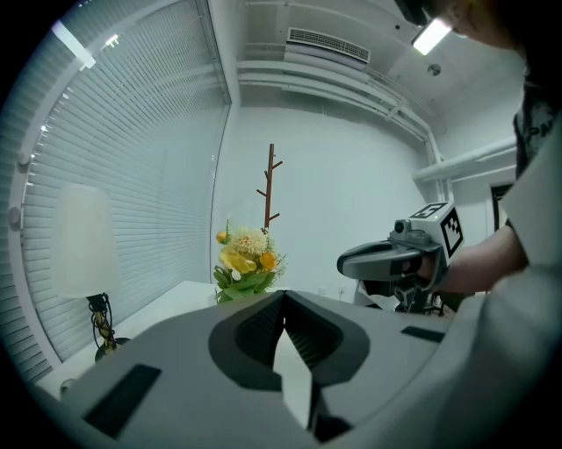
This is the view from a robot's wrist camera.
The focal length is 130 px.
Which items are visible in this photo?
A lamp, a bouquet, a wooden coat stand, window blinds, overhead pipes, a ceiling light, a hand-held gripper device and part of a person are visible.
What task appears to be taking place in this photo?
A person appears to be operating hand-held grippers, although the exact task is unclear.
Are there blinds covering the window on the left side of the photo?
Yes, there are.
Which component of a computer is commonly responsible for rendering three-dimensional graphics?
The graphics processing unit.
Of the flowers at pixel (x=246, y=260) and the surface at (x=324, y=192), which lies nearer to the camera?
flowers at pixel (x=246, y=260)
